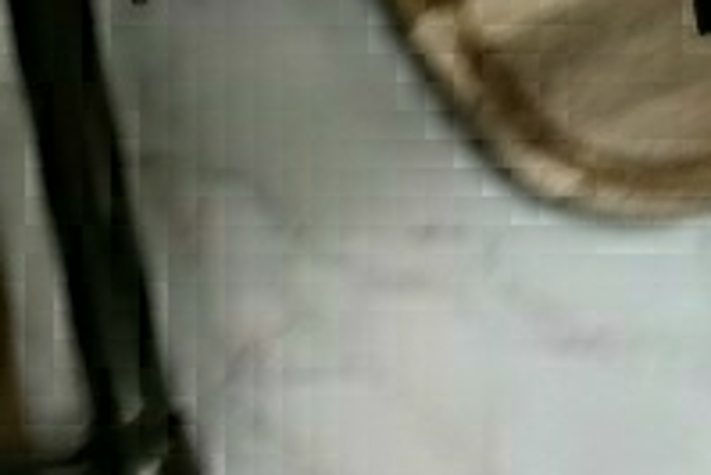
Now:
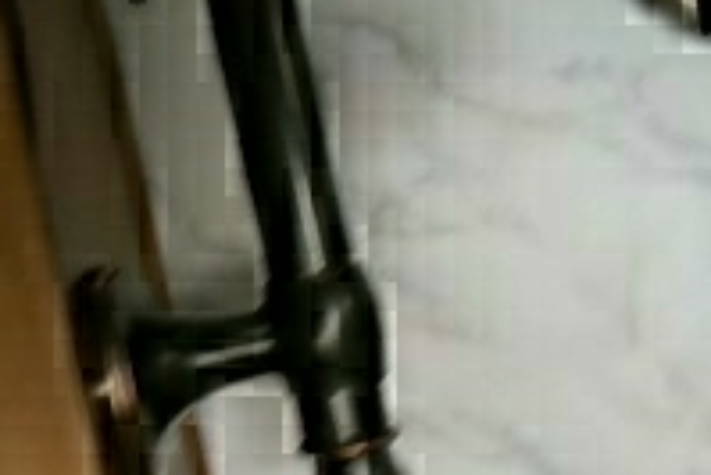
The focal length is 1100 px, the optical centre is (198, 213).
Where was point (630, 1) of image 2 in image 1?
[487, 173]
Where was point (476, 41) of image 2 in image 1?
[339, 195]
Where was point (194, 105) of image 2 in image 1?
hidden
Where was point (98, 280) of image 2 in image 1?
out of view
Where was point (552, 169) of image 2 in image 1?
[407, 326]
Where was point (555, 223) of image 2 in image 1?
[409, 381]
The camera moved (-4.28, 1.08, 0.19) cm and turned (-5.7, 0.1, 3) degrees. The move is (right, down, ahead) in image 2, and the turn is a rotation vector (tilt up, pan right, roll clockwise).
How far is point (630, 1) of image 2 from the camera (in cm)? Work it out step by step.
In image 1: (487, 173)
Lens distortion: small
Corrected for the turn = (487, 173) rotated by (5.7, -0.1, -3) degrees = (482, 48)
Parallax in x = 482 - 630 = -148 px
Pixels from centre = 482 - 198 = 284 px
Depth = (focal length × move right - pixels from centre × move ahead) / parallax = (1100 × (-4.28) - 284 × 0.19) / (-148) = (-4708 - 53.96) / (-148) = -4761.96 / (-148) = 32.2 cm
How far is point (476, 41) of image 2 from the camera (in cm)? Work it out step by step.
In image 1: (339, 195)
Lens distortion: small
Corrected for the turn = (339, 195) rotated by (5.7, -0.1, -3) degrees = (334, 78)
Parallax in x = 334 - 476 = -142 px
Pixels from centre = 334 - 198 = 136 px
Depth = (focal length × move right - pixels from centre × move ahead) / parallax = (1100 × (-4.28) - 136 × 0.19) / (-142) = (-4708 - 25.84) / (-142) = -4733.84 / (-142) = 33.3 cm
